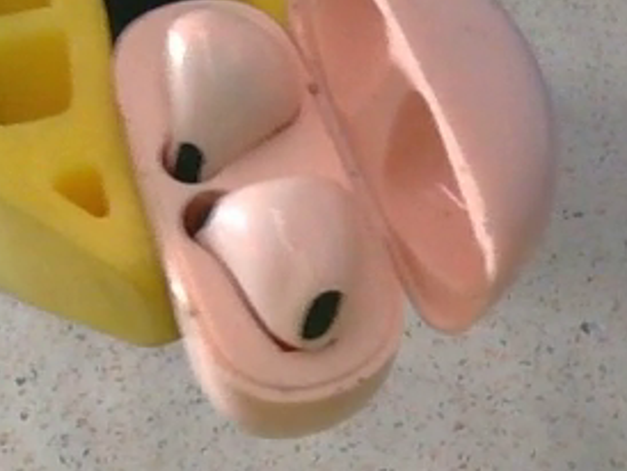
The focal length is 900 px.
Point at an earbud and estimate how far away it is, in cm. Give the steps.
Position in the image: (234, 88)
Edges: (233, 14), (233, 158)
Span in pixels = 158 − 14 = 144 px
Real span ≈ 1.5 cm
Depth = focal length × real span / span in pixels = 900 × 1.5 / 144 = 9.4 cm
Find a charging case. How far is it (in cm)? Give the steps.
Position in the image: (426, 108)
Edges: (166, 270), (516, 29)
Span in pixels = √((516 − 166)² + (270 − 29)²) = 425 px
Real span ≈ 4.1 cm
Depth = focal length × real span / span in pixels = 900 × 4.1 / 425 = 8.7 cm
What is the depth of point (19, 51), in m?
0.101
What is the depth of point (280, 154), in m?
0.092
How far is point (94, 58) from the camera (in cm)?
10.1
